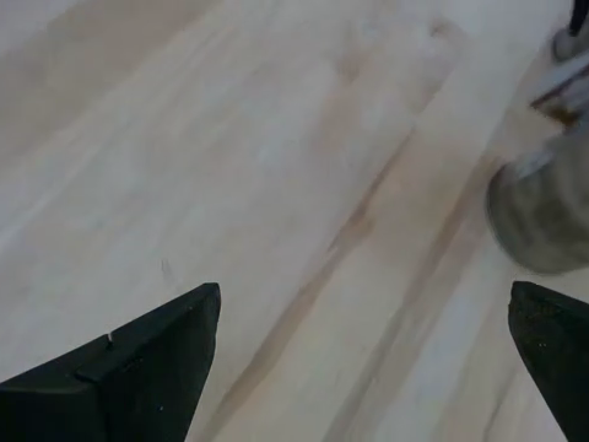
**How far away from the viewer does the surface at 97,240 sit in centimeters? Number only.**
18.7

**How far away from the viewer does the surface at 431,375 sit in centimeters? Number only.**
19.6

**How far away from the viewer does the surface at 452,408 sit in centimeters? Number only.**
19.3

